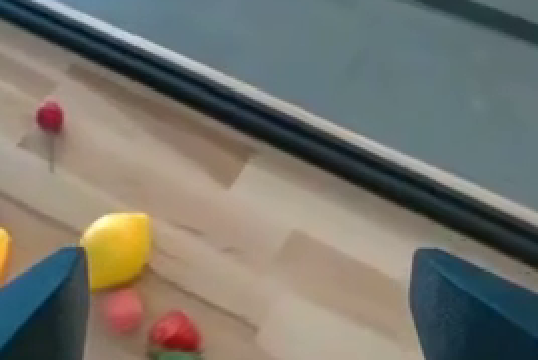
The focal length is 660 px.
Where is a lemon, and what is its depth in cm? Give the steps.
Pixel: (117, 236)
Edge pixels: (110, 214), (127, 282)
Size in pixels = sqrt((127 - 110)^2 + (282 - 214)^2) = 70 px
Real size ≈ 4.5 cm
Depth = focal length * real size / size in pixels = 660 * 4.5 / 70 = 42.4 cm
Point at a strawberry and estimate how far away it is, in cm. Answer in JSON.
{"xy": [175, 334], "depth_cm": 39.3}
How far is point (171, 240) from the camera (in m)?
0.458
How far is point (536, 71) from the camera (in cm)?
164.4
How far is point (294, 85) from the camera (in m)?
1.643
